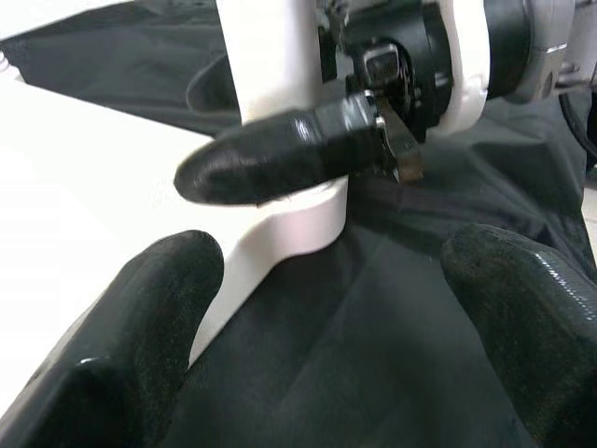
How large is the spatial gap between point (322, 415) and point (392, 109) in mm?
124

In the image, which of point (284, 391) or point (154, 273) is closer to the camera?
point (154, 273)

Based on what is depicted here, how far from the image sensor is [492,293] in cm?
8.0

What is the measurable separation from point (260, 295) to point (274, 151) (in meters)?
0.097

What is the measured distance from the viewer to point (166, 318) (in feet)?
0.229

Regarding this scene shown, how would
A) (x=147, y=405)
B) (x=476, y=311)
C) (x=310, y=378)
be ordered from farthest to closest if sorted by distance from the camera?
(x=310, y=378) > (x=476, y=311) > (x=147, y=405)

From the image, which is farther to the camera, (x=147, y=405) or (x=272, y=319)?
(x=272, y=319)

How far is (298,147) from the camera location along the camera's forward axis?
4.54 inches

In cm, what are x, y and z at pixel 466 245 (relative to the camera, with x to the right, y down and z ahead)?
(3.9, 0.6, 9.0)

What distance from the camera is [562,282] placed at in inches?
2.54

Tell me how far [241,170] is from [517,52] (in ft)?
0.321

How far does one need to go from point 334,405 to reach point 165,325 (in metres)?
0.114

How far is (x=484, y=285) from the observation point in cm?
8.2

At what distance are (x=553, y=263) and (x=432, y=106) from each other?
0.076 metres

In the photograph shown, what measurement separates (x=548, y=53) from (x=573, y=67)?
0.015 metres

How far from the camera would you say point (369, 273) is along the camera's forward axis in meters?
0.203

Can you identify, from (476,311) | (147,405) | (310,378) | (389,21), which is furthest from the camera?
(310,378)

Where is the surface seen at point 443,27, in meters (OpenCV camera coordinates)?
(0.045, -0.062, 0.120)

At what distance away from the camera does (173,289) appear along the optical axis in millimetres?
73

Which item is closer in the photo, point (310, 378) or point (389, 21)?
point (389, 21)

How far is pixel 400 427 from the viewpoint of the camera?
151 millimetres

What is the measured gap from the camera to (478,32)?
0.117m

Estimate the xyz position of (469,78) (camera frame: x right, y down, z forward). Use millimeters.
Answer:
(54, -46, 122)
